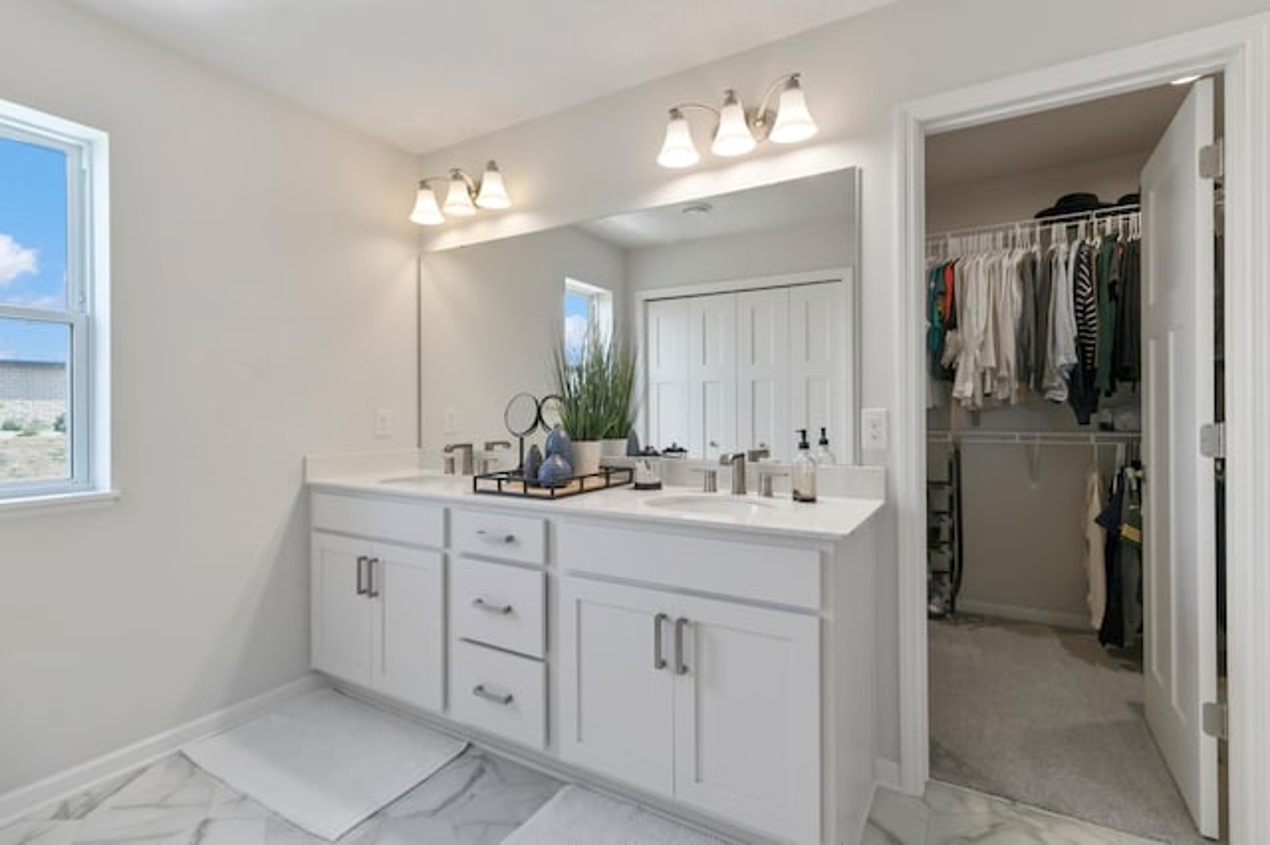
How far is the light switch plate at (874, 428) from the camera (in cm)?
195.0
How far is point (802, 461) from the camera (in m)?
1.965
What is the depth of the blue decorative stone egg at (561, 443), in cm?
219.1
